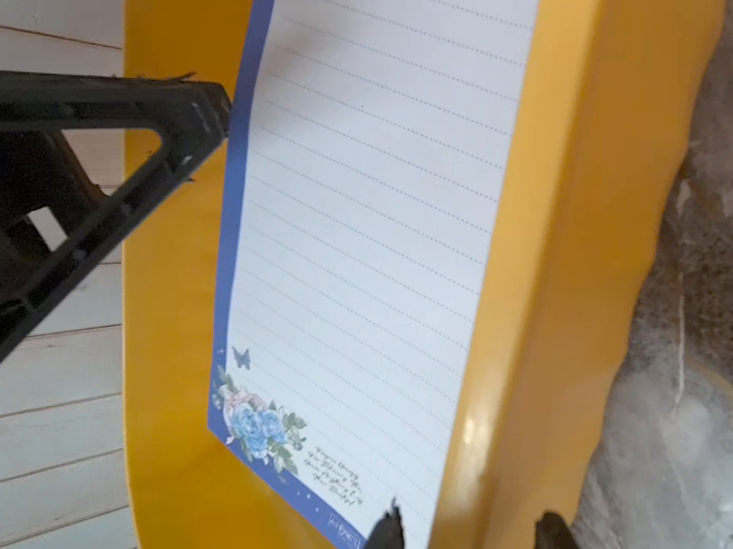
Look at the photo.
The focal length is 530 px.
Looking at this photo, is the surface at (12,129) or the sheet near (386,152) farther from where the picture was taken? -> The sheet near (386,152).
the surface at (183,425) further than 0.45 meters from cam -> No.
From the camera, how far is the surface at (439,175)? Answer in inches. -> 6.1 inches.
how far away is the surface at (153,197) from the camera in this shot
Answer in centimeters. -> 16.7 centimeters.
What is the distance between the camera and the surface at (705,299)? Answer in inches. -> 4.2 inches.
